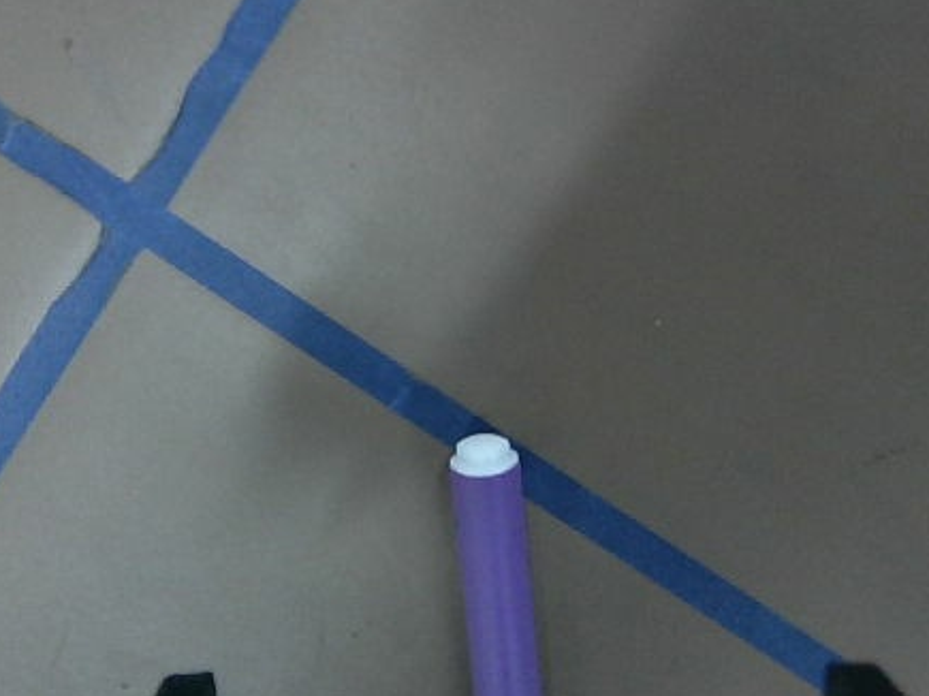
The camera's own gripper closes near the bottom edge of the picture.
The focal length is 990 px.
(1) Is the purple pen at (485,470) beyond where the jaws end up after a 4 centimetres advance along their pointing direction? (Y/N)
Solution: Y
